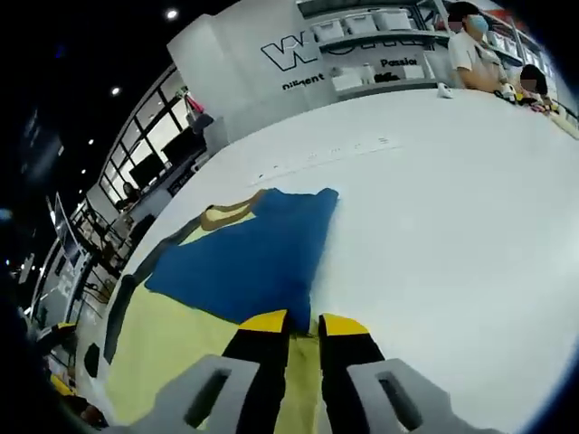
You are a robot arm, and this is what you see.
(1) What's the z-distance of the spot at x=153, y=199 from the camera?
(A) 169.5 cm
(B) 361.2 cm
Solution: A
(2) Find the distance between the spot at x=168, y=166 and the camera.
(A) 182.7 cm
(B) 299.1 cm
(C) 489.7 cm
Solution: B
(3) How far would I have to move to get from the spot at x=153, y=199 to the spot at x=332, y=232 in a straight line?
(A) 232.0 cm
(B) 384.6 cm
Solution: A
(4) Determine whether the spot at x=362, y=250 is positioned farther from the camera than the spot at x=420, y=160.
(A) No
(B) Yes
Solution: A
(5) Estimate the camera's range to the spot at x=283, y=297.
(A) 13.2 cm
(B) 6.5 cm
(C) 3.2 cm
Solution: A
(6) How far does the camera sit from the spot at x=282, y=252?
(A) 16.4 cm
(B) 58.6 cm
(C) 31.0 cm
(D) 110.7 cm
Solution: A
